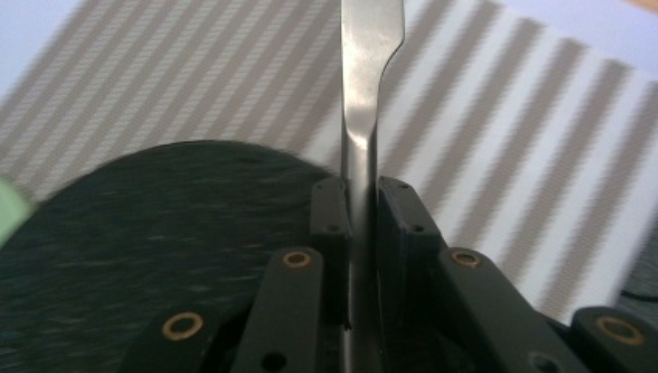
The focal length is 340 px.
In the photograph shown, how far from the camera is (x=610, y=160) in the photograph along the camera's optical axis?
0.512 feet

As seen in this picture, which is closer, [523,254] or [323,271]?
[323,271]

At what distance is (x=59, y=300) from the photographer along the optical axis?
0.140m

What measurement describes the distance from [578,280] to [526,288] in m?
0.023

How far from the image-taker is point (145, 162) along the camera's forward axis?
141 millimetres

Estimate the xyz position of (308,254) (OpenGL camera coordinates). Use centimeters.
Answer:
(-0.4, -1.5, -7.3)

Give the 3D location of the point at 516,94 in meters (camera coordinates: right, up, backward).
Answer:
(0.091, 0.045, -0.162)

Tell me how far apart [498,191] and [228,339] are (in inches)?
5.39

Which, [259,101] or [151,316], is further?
[259,101]

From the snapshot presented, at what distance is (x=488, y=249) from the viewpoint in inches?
5.93

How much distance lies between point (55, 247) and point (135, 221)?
3.4cm

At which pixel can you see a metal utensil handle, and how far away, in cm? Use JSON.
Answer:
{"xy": [365, 117], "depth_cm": 10.6}

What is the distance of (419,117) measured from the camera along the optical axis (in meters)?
0.162

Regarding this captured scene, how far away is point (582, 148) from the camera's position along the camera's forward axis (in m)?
0.157

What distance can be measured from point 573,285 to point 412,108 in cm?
10.7

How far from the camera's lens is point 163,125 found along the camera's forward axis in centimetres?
16.6

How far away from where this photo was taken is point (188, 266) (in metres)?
0.145

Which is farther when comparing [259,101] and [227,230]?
[259,101]
